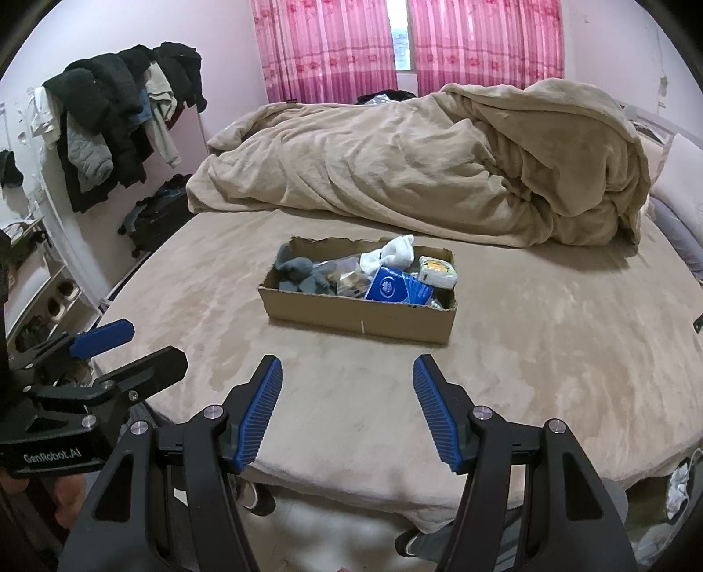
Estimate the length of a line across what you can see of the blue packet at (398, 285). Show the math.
Real size ≈ 7.6 cm
Edge pixels: (372, 282), (433, 289)
Size in the image = √((433 - 372)² + (289 - 282)²) = 61 px
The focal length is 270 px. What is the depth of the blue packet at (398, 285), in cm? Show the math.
Distance = focal length · real size / size in the image = 270 · 7.6 / 61 = 33.6 cm
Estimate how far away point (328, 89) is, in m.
2.19
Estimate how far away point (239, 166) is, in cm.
61.8
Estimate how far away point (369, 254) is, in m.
0.39
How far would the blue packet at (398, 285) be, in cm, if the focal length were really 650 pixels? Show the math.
Distance = focal length · real size / size in the image = 650 · 7.6 / 61 = 81.0 cm
